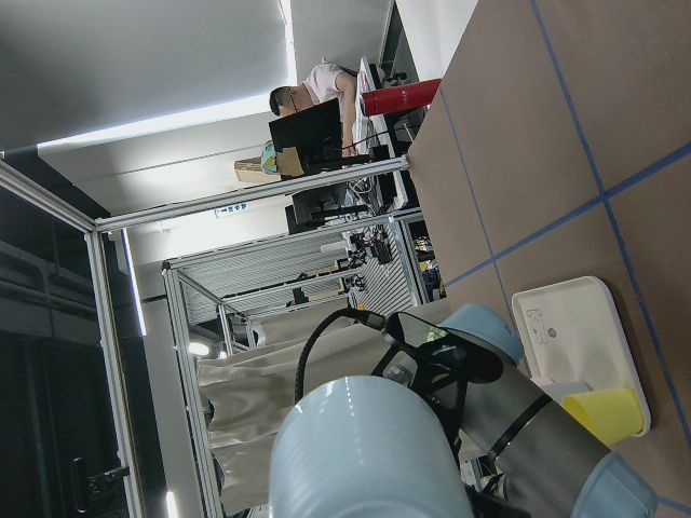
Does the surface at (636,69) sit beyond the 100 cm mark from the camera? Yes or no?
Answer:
no
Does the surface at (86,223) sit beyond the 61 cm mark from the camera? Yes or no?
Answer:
yes
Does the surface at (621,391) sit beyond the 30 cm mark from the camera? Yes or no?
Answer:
yes
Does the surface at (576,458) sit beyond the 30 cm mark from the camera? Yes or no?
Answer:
yes
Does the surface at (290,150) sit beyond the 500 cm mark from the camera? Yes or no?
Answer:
no
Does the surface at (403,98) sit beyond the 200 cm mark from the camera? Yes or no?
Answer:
no
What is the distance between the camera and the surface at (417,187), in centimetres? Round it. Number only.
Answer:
144
